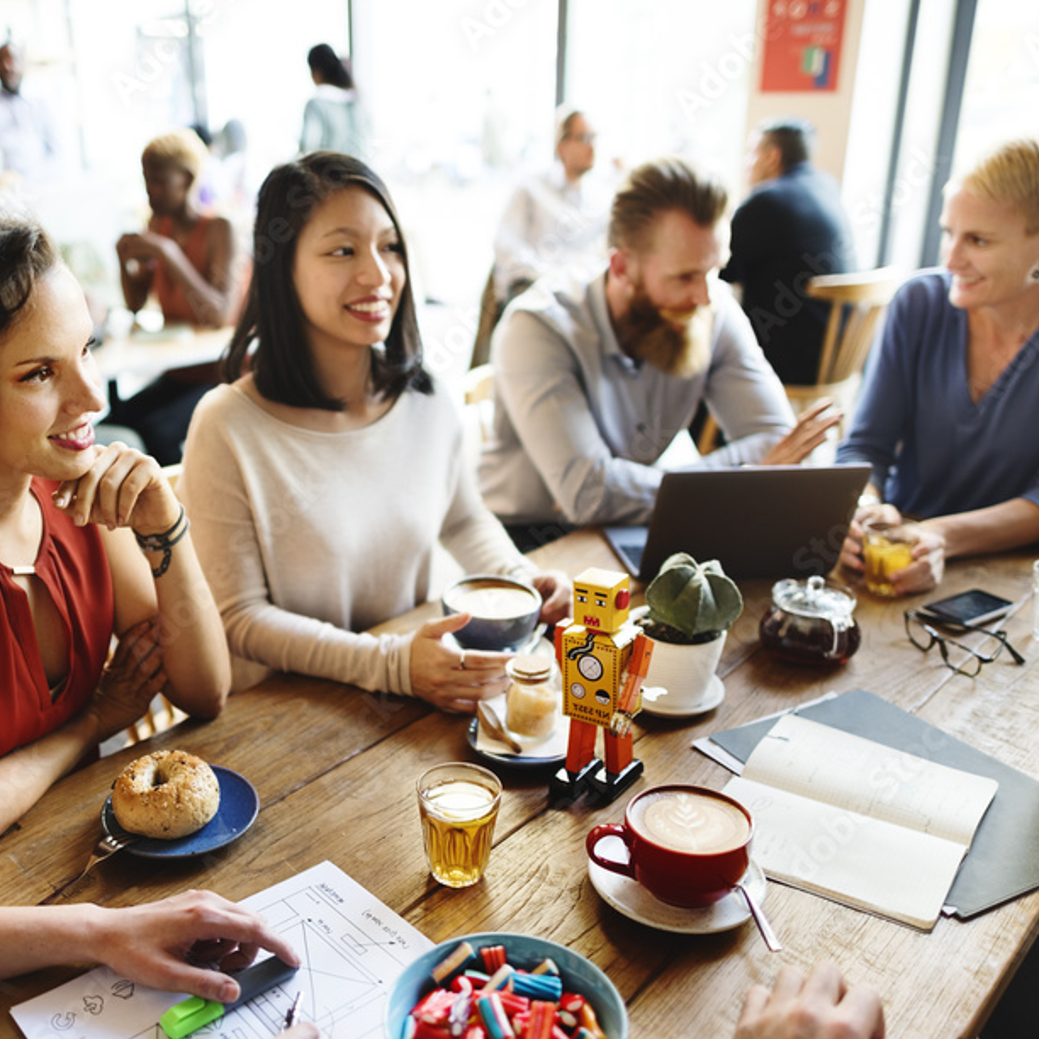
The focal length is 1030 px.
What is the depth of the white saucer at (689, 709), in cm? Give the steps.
Edges: (643, 710), (721, 680)
True size ≈ 10.7 cm
Size in pixels = √((721 - 643)² + (710 - 680)²) = 84 px
Depth = focal length · true size / size in pixels = 1030 · 10.7 / 84 = 131.2 cm
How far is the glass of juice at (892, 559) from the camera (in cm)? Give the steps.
Edges: (883, 524), (883, 597)
True size ≈ 11.8 cm
Size in pixels = 597 - 524 = 73 px
Depth = focal length · true size / size in pixels = 1030 · 11.8 / 73 = 166.5 cm
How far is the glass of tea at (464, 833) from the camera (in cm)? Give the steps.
Edges: (458, 762), (459, 888)
True size ≈ 12.5 cm
Size in pixels = √((459 - 458)² + (888 - 762)²) = 126 px
Depth = focal length · true size / size in pixels = 1030 · 12.5 / 126 = 102.2 cm
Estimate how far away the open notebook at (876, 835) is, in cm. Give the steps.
Edges: (727, 784), (962, 861)
True size ≈ 26.8 cm
Size in pixels = √((962 - 727)² + (861 - 784)²) = 247 px
Depth = focal length · true size / size in pixels = 1030 · 26.8 / 247 = 111.8 cm
